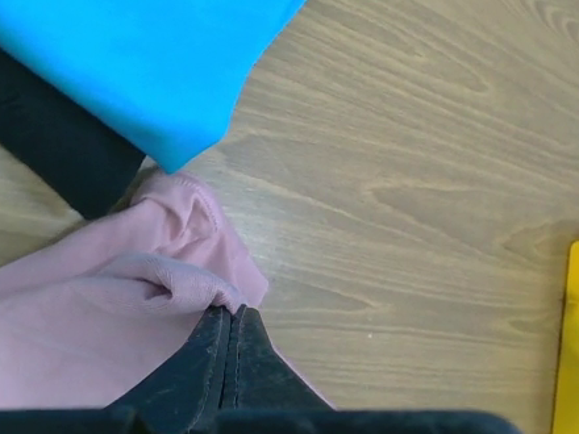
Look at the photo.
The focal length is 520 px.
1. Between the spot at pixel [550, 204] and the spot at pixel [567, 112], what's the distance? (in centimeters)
7.6 centimeters
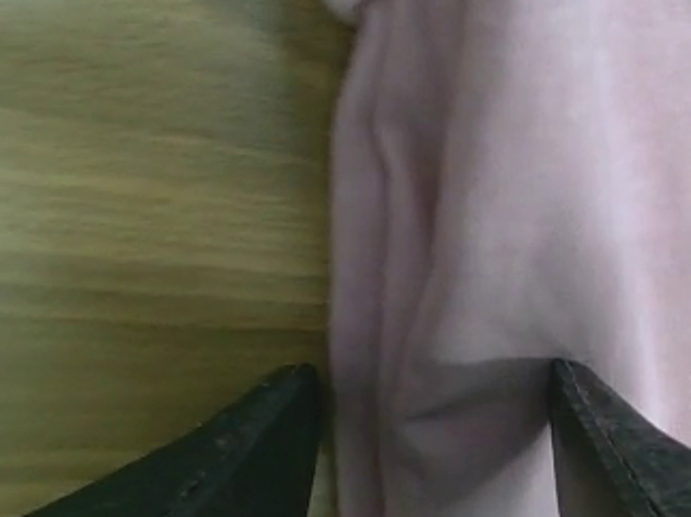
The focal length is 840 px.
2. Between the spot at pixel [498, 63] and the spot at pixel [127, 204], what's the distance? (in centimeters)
6.2 centimeters
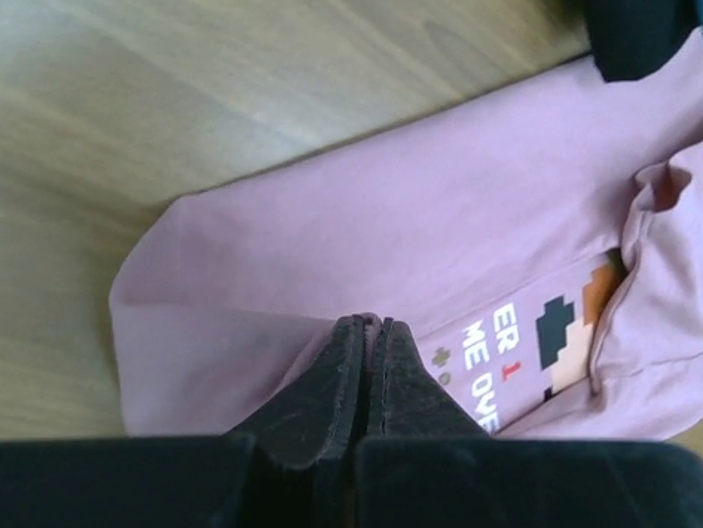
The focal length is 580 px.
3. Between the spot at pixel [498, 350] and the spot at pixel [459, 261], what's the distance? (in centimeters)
6.1 centimeters
